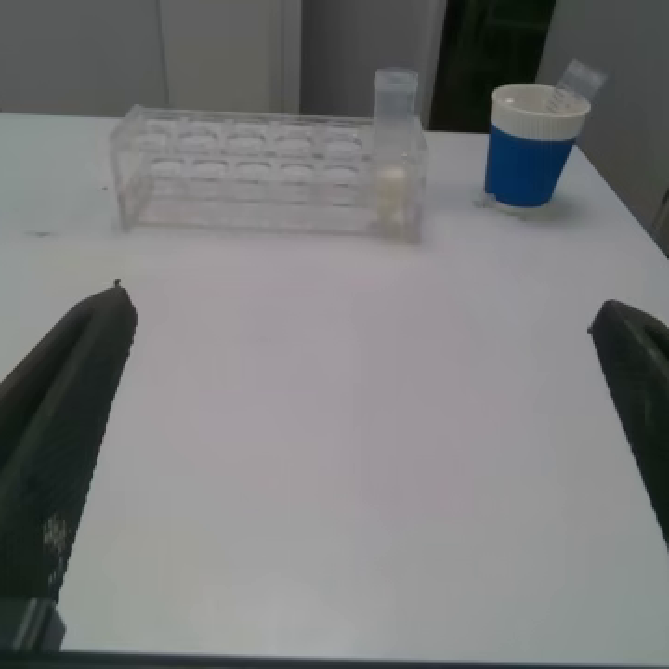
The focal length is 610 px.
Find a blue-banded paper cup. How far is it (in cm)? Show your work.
Location: (534, 132)
Opposite edges: (531, 206), (542, 86)
Size in the image = sqrt((542 - 531)^2 + (206 - 86)^2) = 121 px
Real size: about 10.1 cm
Depth = focal length * real size / size in the image = 610 * 10.1 / 121 = 50.9 cm
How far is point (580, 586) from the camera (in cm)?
26.1
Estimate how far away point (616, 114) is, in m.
1.459
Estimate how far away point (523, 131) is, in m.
0.473
